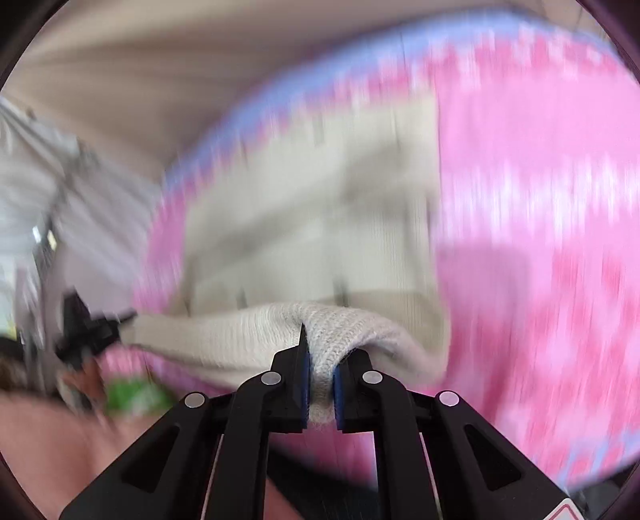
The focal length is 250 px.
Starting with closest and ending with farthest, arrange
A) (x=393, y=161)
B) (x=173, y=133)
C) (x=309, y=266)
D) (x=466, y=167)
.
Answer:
(x=466, y=167) → (x=393, y=161) → (x=309, y=266) → (x=173, y=133)

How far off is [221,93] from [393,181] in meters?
0.679

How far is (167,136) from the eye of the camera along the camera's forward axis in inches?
27.84

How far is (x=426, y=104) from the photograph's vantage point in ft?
0.847

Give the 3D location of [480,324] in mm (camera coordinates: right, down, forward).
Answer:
(136, 46, 178)

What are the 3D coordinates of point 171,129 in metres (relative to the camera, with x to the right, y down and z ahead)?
(-0.548, -0.517, 0.677)

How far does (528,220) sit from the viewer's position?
0.544 ft

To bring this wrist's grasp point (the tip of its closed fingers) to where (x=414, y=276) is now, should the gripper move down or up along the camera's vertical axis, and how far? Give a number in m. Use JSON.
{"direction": "up", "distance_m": 0.031}

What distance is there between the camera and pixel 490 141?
0.649 ft

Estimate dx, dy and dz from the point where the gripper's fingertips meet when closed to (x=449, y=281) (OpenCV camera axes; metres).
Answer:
(0.115, -0.026, 0.074)

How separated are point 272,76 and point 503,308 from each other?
0.753 m

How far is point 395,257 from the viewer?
9.85 inches

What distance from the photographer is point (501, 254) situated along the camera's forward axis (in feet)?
0.585

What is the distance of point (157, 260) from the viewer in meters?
0.663

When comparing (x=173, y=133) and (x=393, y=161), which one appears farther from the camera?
(x=173, y=133)

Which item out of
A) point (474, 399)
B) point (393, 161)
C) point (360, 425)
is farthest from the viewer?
point (393, 161)

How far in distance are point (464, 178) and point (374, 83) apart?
0.252 metres

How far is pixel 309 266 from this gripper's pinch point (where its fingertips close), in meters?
0.194

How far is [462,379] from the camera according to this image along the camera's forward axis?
0.174 metres

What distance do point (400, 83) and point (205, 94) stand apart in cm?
61.6

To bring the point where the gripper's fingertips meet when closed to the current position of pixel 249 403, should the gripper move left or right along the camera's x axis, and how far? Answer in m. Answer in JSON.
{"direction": "left", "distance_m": 0.024}

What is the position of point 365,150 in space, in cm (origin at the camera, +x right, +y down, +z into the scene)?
(5.7, -15.4, 29.0)

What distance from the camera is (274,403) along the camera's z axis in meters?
0.073

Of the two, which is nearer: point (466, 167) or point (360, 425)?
point (360, 425)

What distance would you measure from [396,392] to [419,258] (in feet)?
0.601

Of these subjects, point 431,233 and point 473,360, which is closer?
point 473,360

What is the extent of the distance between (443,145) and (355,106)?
178mm
